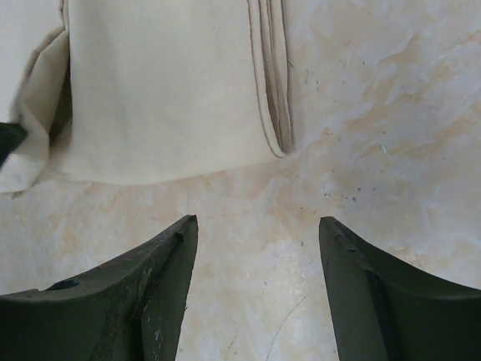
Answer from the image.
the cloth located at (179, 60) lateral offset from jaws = Left 3.1 inches
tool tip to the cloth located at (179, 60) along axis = 7.8 inches
